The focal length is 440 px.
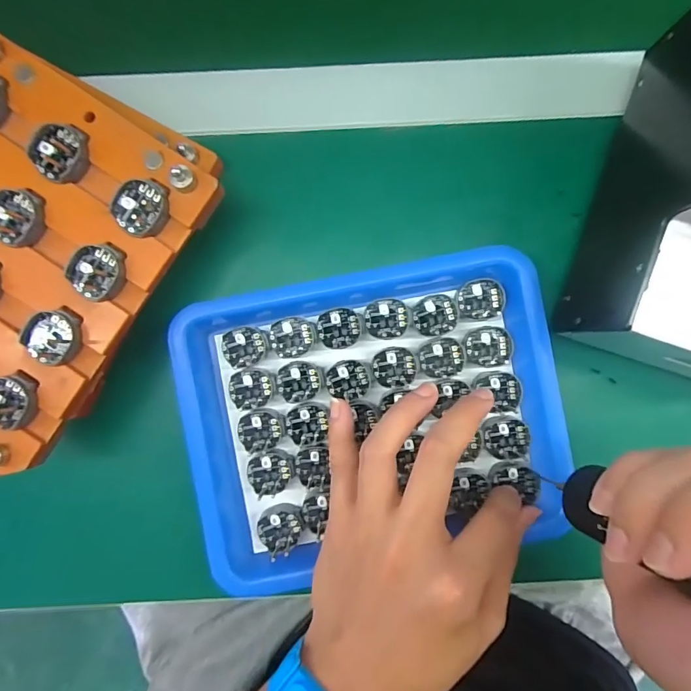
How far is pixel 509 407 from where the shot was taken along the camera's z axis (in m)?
0.267

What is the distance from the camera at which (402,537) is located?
20.0 cm

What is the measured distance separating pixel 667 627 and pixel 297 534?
7.08 inches

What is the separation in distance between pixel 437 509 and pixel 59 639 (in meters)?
1.447

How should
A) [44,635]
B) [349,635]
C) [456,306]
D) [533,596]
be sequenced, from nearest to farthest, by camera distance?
[349,635]
[456,306]
[533,596]
[44,635]

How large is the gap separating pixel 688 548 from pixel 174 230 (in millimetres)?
252

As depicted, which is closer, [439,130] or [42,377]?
[42,377]

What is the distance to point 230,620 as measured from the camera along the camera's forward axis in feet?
1.245

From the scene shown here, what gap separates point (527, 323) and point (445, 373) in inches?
2.17

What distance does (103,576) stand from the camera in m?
0.590

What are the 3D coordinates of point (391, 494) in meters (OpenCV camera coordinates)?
(0.022, 0.072, 0.212)

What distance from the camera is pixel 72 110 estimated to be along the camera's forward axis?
0.224 m

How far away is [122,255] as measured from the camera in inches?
8.81

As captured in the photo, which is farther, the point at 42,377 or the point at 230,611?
the point at 230,611

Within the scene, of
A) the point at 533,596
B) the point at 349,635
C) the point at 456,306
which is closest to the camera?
the point at 349,635

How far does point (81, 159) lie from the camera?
222 millimetres

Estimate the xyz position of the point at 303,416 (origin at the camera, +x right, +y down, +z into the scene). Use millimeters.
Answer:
(-25, 43, 266)

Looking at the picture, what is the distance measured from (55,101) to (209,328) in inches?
5.48

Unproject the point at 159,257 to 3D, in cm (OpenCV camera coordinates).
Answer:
(-9.5, -4.5, 22.5)

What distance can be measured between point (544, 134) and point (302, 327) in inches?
7.80

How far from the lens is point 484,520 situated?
0.710ft

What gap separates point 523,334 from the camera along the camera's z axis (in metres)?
0.258

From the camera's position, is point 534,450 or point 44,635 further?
point 44,635
